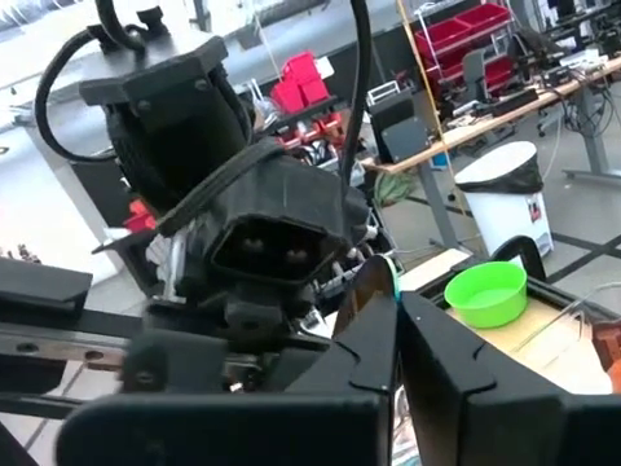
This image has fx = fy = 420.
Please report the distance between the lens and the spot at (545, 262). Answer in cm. 214.7 centimetres
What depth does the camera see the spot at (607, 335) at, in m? 0.315 metres
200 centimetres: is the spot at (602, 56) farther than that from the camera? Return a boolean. true
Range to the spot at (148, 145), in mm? 198 millimetres
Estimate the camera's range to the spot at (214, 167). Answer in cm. 20.9 centimetres
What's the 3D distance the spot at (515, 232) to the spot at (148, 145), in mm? 2200 millimetres
